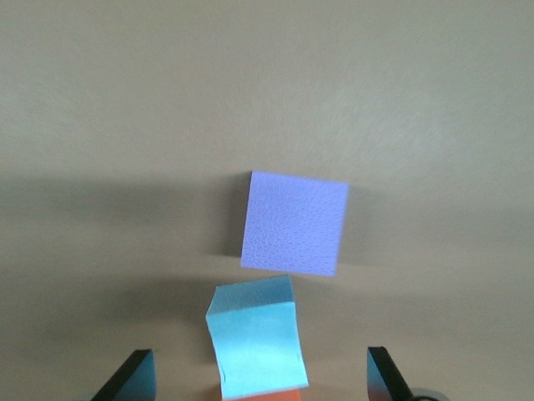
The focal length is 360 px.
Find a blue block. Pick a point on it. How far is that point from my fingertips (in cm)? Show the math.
Where the fingertips would meet: at (261, 355), depth ≈ 16.4 cm
Blue block: at (250, 316), depth ≈ 21.7 cm
Ahead = object depth - fingertip depth = 21.7 - 16.4 = 5.3 cm
Right of the fingertips ≈ -1.0 cm
Down from the fingertips ≈ -0.4 cm
Total distance = √(ahead² + right² + down²) = √(5.3² + (-1.0)² + (-0.4)²) = 5.4 cm
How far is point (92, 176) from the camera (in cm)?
25.7
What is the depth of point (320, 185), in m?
0.21
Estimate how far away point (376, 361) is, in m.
0.14
